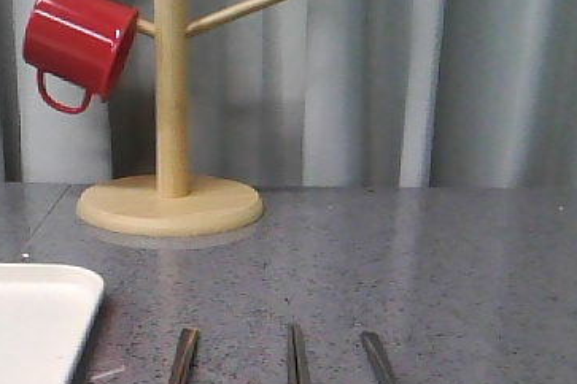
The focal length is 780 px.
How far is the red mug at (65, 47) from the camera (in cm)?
52.5
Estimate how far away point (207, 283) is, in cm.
48.2
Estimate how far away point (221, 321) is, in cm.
42.7
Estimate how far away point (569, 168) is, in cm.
73.8
